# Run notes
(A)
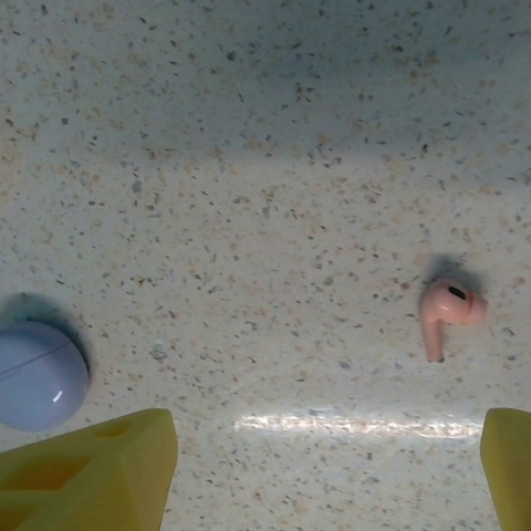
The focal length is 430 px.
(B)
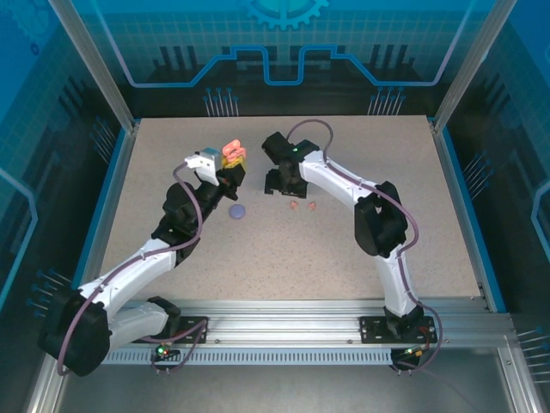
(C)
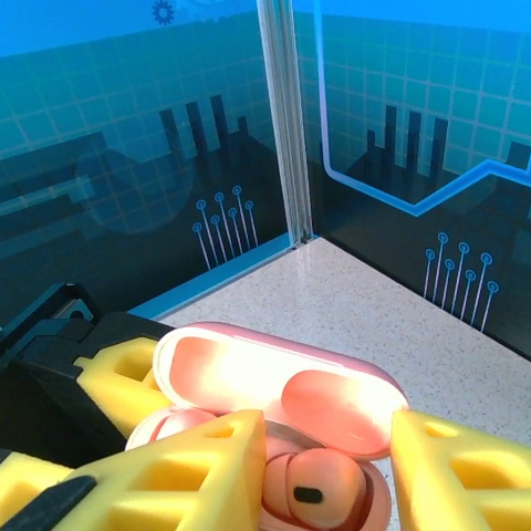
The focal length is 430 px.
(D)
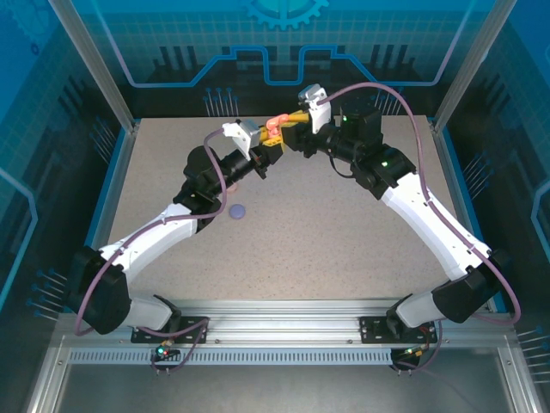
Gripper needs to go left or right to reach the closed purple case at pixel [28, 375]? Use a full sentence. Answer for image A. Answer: To line up with the closed purple case at pixel [28, 375], the gripper must shift left.
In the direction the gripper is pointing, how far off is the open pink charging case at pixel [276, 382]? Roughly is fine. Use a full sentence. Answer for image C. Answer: For the fingertips to be even with the open pink charging case at pixel [276, 382], the arm must advance 8 millimetres.
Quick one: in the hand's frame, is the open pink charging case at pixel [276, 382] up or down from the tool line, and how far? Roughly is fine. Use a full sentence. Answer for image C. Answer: On the wrist cam picture, the open pink charging case at pixel [276, 382] is away from where the fingers aim, vertically, by 6 millimetres up.
